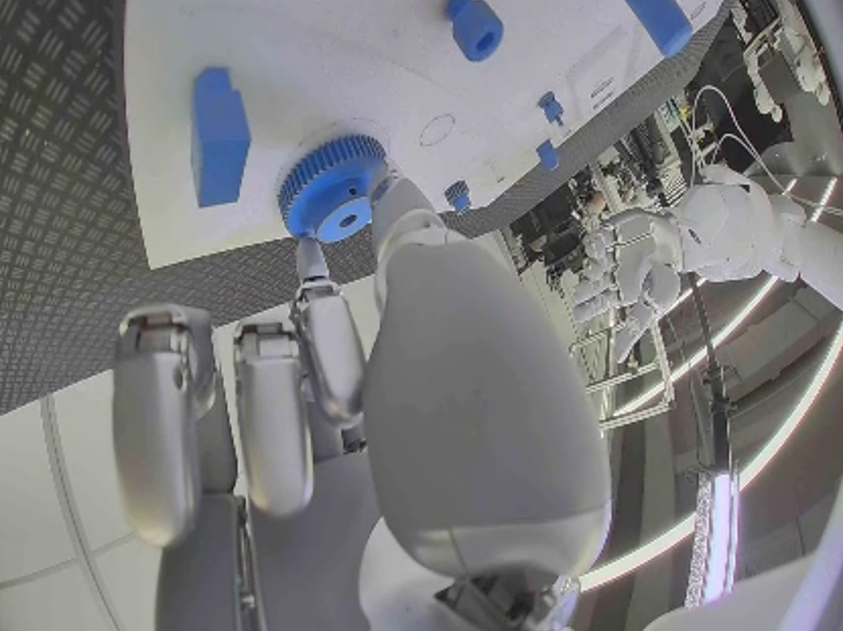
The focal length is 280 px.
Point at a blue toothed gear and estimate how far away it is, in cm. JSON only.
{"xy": [328, 185], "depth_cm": 12.0}
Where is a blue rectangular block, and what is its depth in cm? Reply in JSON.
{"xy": [220, 126], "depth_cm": 5.3}
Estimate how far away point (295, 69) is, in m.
0.072
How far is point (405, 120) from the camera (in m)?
0.122
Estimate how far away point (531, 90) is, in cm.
14.5
